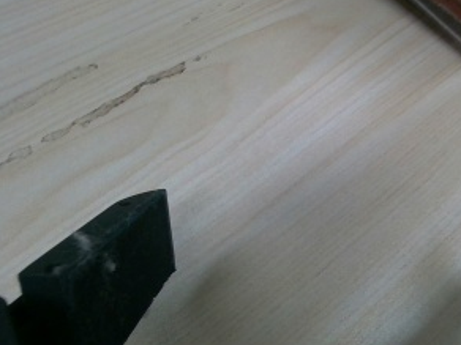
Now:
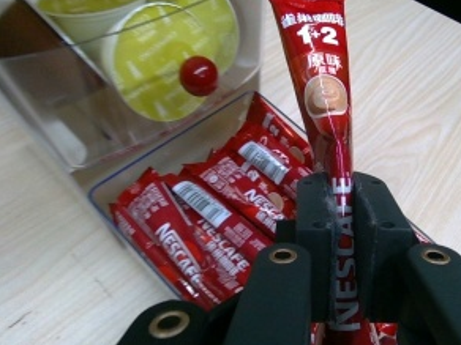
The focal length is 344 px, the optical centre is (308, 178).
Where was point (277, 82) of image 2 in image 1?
out of view
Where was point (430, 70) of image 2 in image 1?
out of view
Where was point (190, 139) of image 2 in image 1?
out of view
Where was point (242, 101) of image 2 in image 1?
out of view
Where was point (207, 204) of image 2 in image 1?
out of view
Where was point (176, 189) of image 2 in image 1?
out of view
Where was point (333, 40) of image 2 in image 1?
out of view
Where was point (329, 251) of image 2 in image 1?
on the gripper
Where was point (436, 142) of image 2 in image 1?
out of view
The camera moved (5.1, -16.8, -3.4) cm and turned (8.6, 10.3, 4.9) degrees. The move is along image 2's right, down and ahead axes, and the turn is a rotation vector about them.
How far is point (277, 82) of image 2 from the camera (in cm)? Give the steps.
Match in image 1: out of view, so can't triangulate
Depth by eye ≈ 36.0 cm
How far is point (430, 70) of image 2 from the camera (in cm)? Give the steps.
Match in image 1: out of view, so can't triangulate
Depth by eye ≈ 40.8 cm
